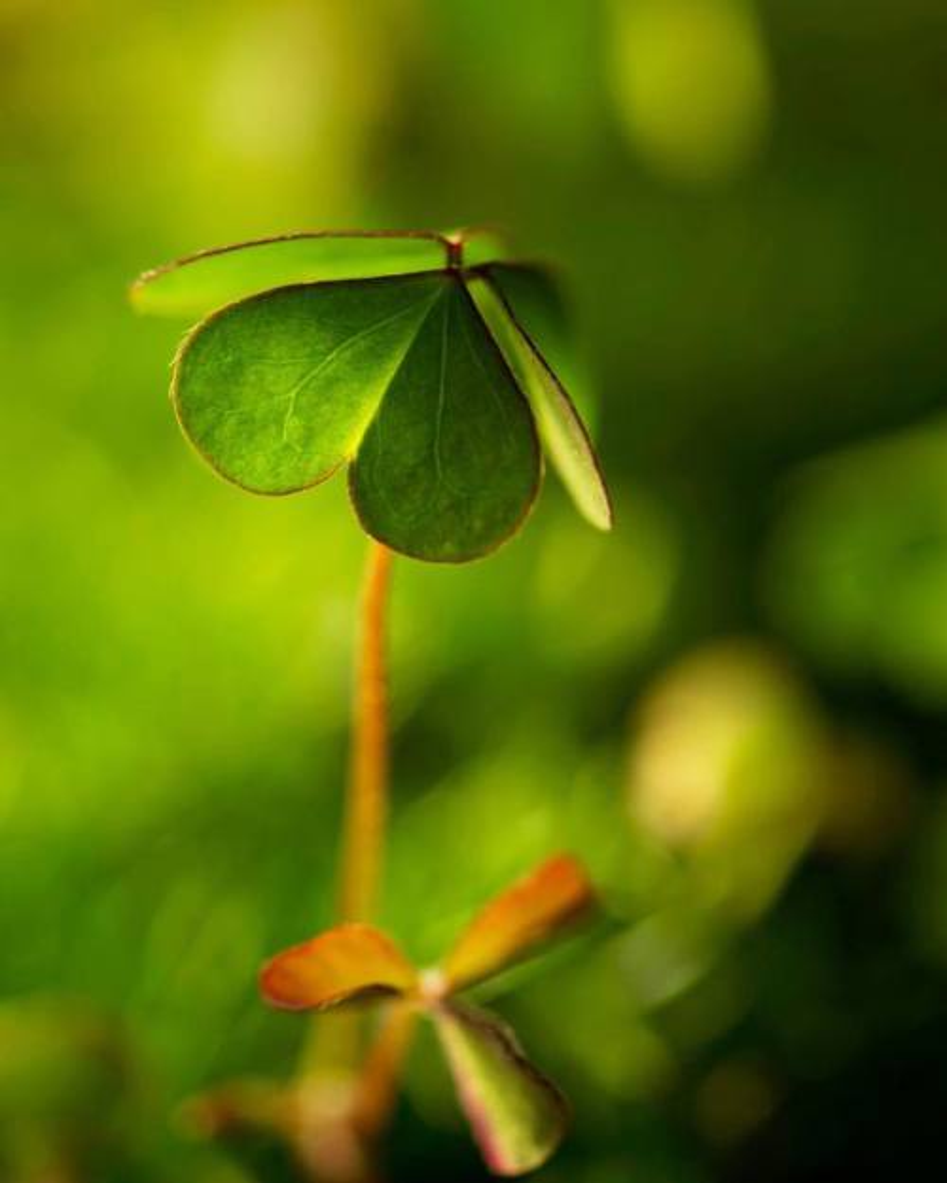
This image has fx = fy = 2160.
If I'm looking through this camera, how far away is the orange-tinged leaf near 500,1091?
76 millimetres.
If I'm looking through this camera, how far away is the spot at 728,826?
108 millimetres.
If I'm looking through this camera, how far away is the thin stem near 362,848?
88 millimetres.
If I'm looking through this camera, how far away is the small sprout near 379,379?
77 millimetres.
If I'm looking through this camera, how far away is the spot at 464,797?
112 millimetres.
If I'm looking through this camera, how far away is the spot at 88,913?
106 millimetres.
